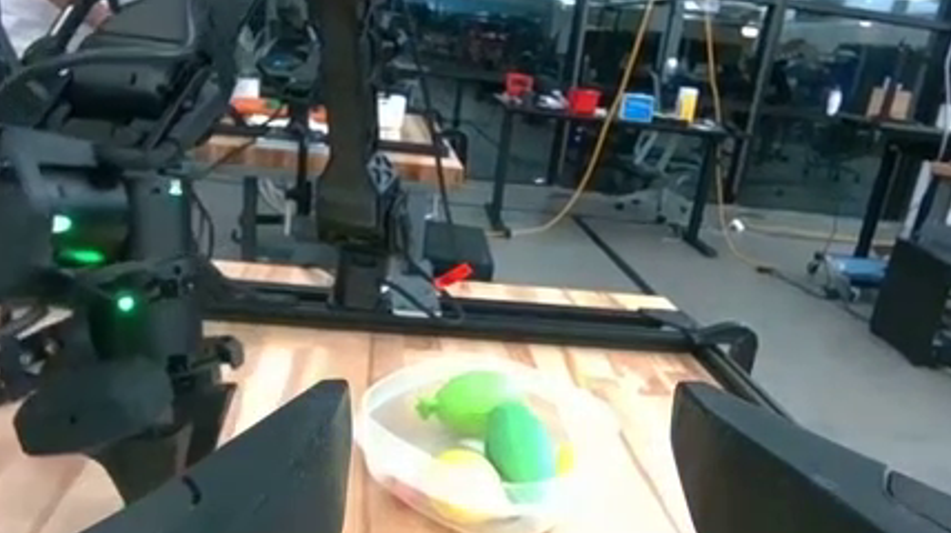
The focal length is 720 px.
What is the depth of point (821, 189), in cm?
481.5
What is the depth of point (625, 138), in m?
4.617
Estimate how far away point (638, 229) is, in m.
4.751
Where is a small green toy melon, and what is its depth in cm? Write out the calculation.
Location: (474, 391)
Edge pixels: (443, 423), (510, 379)
Apparent size = sqrt((510 - 443)^2 + (423 - 379)^2) = 80 px
Physical size ≈ 6.1 cm
Depth = focal length * physical size / apparent size = 720 * 6.1 / 80 = 54.9 cm
